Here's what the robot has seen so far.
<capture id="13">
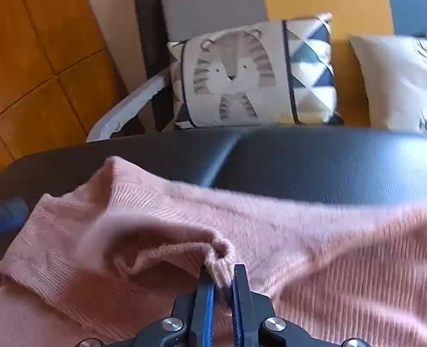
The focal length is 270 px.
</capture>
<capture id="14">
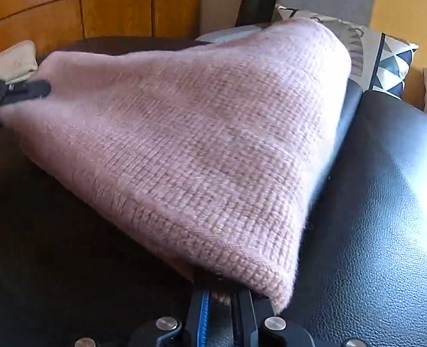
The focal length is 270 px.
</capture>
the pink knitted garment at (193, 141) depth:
5.2 inches
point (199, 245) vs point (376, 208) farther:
point (376, 208)
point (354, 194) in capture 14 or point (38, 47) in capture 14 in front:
point (354, 194) in capture 14
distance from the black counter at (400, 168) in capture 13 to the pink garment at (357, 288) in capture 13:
6.5 inches
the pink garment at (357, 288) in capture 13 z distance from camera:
5.1 inches
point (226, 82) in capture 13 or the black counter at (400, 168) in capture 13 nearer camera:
the black counter at (400, 168) in capture 13
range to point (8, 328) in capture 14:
4.2 inches
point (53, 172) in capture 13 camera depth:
19.0 inches
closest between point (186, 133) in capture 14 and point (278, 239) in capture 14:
point (278, 239) in capture 14
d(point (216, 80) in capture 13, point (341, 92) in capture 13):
14.0 inches
